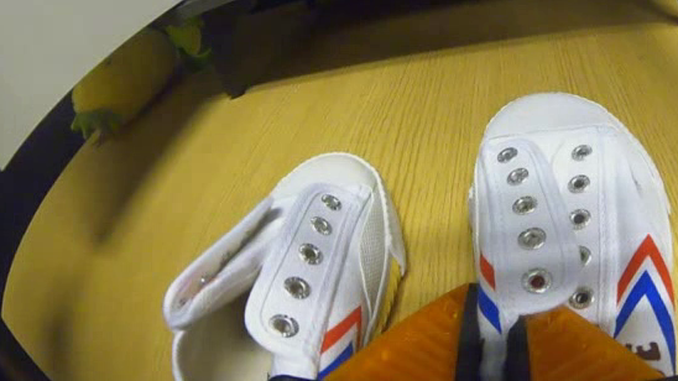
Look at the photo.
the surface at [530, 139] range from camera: 15 cm
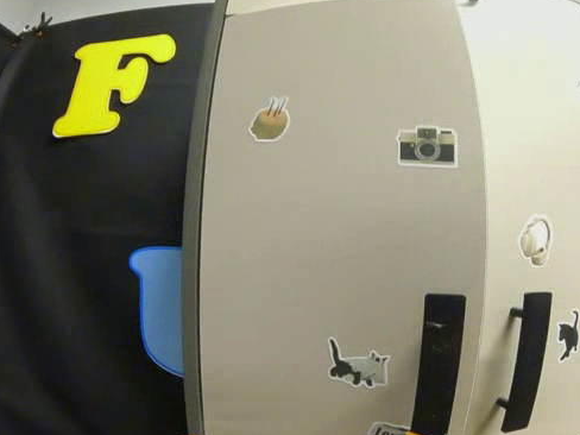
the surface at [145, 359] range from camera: 73 cm
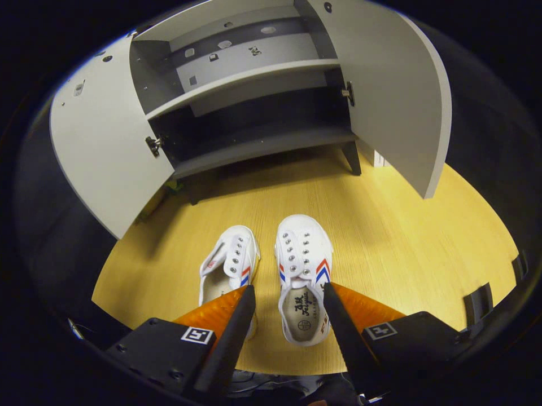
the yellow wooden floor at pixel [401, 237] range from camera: 26 cm
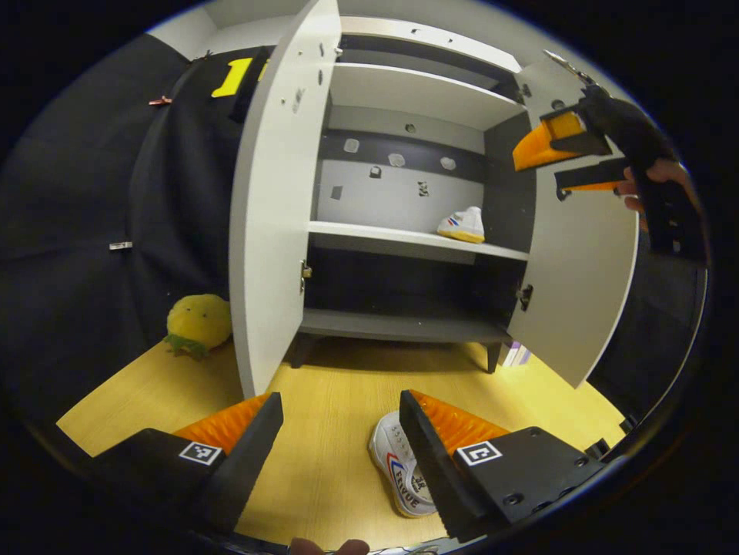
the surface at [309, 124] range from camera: 28 cm
